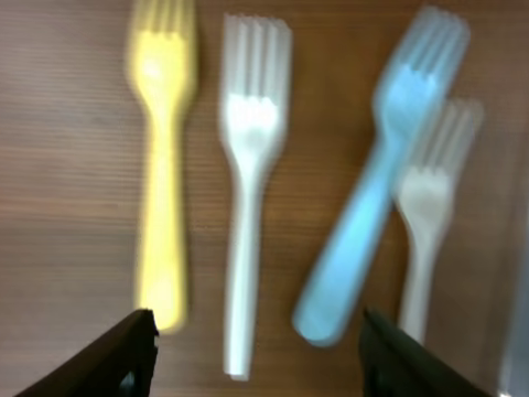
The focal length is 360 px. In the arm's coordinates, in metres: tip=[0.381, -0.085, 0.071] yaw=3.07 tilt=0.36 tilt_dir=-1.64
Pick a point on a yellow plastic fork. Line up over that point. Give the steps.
Yellow plastic fork: pixel (162, 29)
Going straight down, the gripper lands at: (258, 251)
Offset right in the picture ≈ -0.042 m
Offset up in the picture ≈ 0.101 m
Picture right, in the arm's axes = (cos(yaw), sin(yaw)) = (cos(3.07), sin(3.07)) = (-0.997, 0.072)
Picture up, in the arm's axes = (-sin(yaw), cos(yaw)) = (-0.072, -0.997)
Move = offset right * picture right + offset up * picture up = -0.042 * (-0.997, 0.072) + 0.101 * (-0.072, -0.997) = (0.035, -0.104) m
New position = tip + move = (0.381, -0.085) + (0.035, -0.104) = (0.416, -0.189) m
Length of the move = sqrt(0.035^2 + (-0.104)^2) = 0.110 m
Lined up before the move (within 0.02 m)? 0.110 >= 0.02, so no
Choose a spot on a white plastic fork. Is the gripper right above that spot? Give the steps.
White plastic fork: pixel (257, 36)
Going straight down, the gripper lands at: (258, 251)
Offset right in the picture ≈ -0.001 m
Offset up in the picture ≈ 0.101 m
Picture right, in the arm's axes = (cos(yaw), sin(yaw)) = (cos(3.07), sin(3.07)) = (-0.997, 0.072)
Picture up, in the arm's axes = (-sin(yaw), cos(yaw)) = (-0.072, -0.997)
Move = offset right * picture right + offset up * picture up = -0.001 * (-0.997, 0.072) + 0.101 * (-0.072, -0.997) = (-0.006, -0.101) m
New position = tip + move = (0.381, -0.085) + (-0.006, -0.101) = (0.375, -0.186) m
Length of the move = sqrt((-0.006)^2 + (-0.101)^2) = 0.101 m
Lined up (within 0.02 m)? 0.101 >= 0.02, so no
